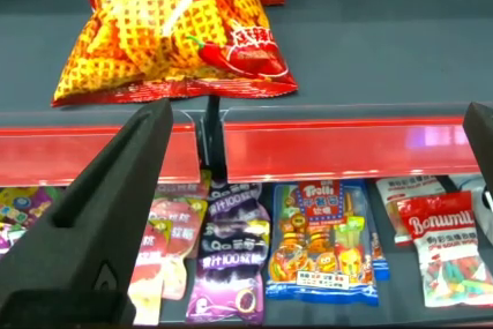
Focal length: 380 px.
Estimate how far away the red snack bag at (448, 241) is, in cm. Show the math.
Actual span: about 13.8 cm
Opposite edges: (436, 197), (465, 302)
Span in the image = sqrt((465 - 436)^2 + (302 - 197)^2) = 109 px
Depth = focal length * actual span / span in the image = 380 * 13.8 / 109 = 48.1 cm
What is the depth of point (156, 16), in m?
0.193
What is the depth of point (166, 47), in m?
0.199
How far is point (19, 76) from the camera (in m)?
0.238
